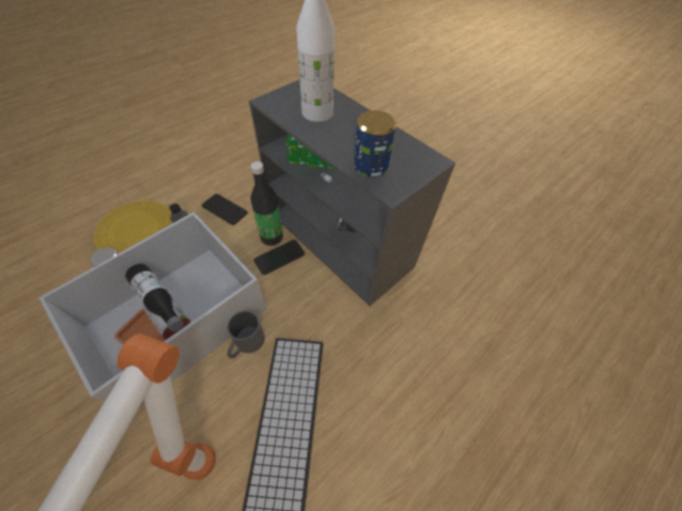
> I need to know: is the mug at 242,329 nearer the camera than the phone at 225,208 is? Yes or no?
Yes
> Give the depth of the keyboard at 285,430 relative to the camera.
About 79.3cm.
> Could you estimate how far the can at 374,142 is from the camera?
Estimated at 63.1cm.
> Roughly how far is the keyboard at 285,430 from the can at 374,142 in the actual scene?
I get 66.4cm.
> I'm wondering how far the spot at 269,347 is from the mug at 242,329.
They're about 9.5cm apart.
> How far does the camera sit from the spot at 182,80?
Close to 166.6cm.
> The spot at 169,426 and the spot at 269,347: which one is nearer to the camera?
That would be the spot at 169,426.
